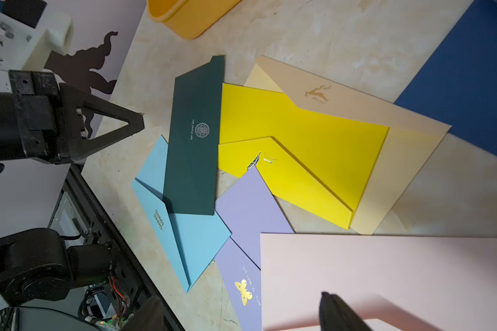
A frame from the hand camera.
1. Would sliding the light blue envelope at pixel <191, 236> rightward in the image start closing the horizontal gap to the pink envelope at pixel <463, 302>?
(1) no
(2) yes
2
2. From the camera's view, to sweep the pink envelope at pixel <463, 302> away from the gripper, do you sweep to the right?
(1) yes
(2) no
1
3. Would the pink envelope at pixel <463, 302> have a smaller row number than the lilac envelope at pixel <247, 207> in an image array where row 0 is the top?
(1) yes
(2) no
2
